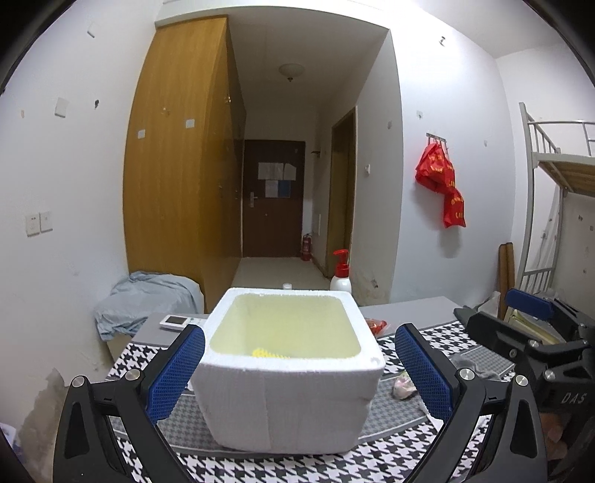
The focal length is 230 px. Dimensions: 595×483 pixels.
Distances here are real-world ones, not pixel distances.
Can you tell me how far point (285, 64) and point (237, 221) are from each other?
2.27 metres

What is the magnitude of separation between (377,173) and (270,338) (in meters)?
1.68

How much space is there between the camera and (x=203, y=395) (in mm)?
174

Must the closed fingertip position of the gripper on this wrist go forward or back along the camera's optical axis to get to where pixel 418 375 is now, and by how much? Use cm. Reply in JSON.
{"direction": "back", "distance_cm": 5.2}

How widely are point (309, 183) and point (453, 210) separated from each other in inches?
110.83

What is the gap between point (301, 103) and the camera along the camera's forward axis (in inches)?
116.63

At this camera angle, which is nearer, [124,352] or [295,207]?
[124,352]

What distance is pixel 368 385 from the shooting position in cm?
17.2

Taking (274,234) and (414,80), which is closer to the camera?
(414,80)

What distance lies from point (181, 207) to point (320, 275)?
2.25 metres

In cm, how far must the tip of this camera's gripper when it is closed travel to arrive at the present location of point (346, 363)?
8.0

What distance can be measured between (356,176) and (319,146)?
64.26 inches

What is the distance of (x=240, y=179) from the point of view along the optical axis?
3.54m

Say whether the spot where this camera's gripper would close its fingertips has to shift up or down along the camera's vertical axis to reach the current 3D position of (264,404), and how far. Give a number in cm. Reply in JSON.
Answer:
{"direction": "down", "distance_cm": 9.7}

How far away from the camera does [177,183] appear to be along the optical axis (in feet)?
3.98

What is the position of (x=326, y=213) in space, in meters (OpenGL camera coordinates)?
(0.367, 0.608, -3.045)

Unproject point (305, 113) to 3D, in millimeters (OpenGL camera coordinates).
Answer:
(105, 2552, -3453)

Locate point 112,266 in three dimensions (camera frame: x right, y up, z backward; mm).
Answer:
(-1171, -51, -1085)

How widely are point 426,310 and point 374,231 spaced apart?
1.24 metres

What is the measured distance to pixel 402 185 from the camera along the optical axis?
1.33 metres

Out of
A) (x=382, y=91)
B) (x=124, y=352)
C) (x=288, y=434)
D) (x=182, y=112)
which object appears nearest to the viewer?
(x=288, y=434)

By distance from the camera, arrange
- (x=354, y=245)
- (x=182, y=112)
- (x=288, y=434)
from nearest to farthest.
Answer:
(x=288, y=434)
(x=182, y=112)
(x=354, y=245)

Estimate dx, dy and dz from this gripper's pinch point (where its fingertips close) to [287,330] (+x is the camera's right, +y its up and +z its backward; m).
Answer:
(-0.017, -0.071, -0.196)

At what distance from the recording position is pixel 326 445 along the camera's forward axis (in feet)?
0.66

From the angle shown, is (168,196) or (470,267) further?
(470,267)

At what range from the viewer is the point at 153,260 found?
1.31m

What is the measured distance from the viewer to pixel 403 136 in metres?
1.24
